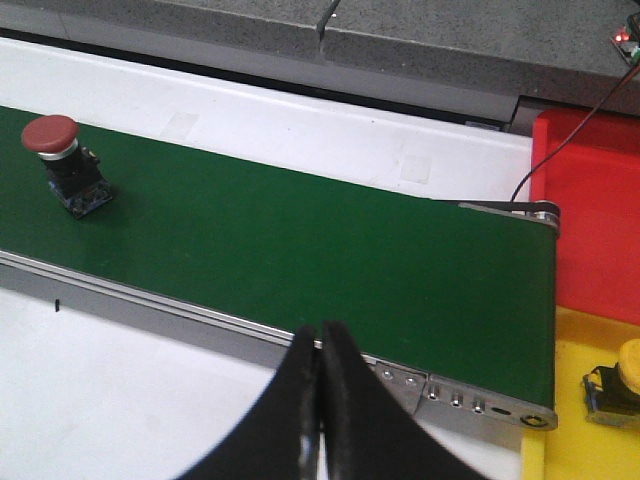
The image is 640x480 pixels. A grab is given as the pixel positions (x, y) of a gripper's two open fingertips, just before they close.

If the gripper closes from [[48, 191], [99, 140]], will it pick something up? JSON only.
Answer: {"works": true}

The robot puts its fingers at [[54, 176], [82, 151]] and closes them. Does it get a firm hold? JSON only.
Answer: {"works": false, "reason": "too_narrow"}

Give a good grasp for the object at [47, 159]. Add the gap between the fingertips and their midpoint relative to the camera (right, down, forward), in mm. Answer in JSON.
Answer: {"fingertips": [[24, 177], [104, 145]], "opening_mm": 58, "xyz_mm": [-185, -50, 366]}

